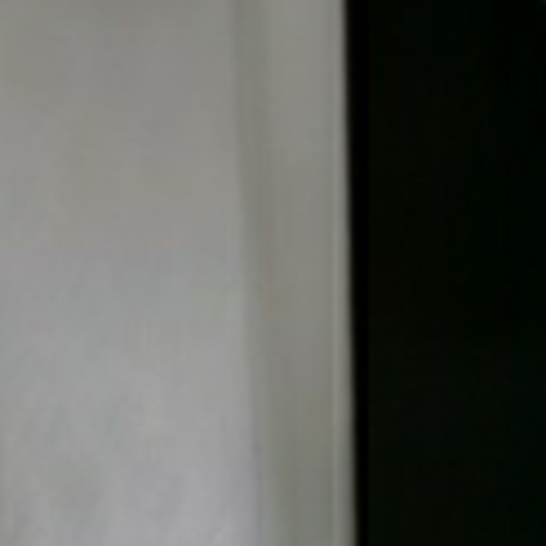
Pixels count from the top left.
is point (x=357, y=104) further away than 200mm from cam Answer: no
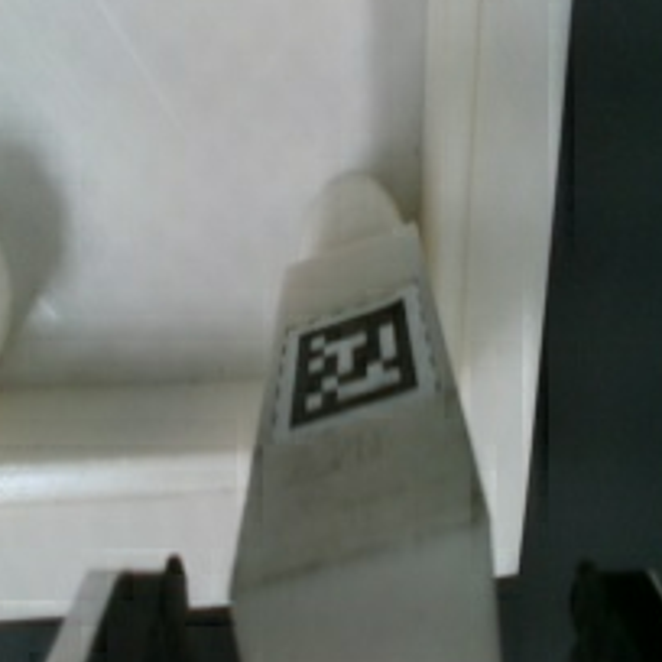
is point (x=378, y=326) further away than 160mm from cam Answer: no
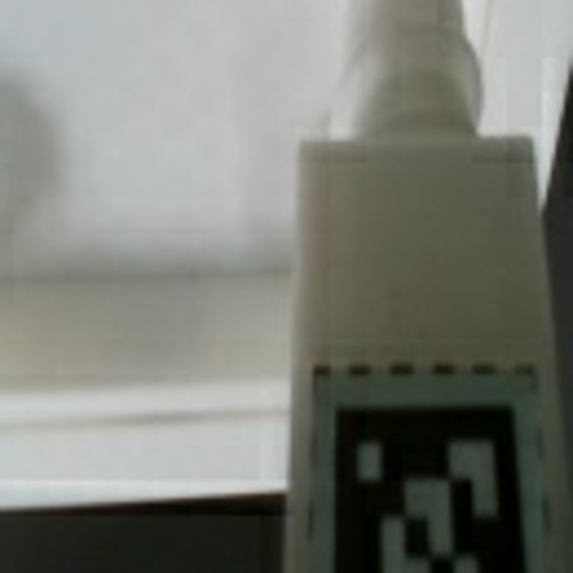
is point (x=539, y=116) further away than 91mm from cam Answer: yes
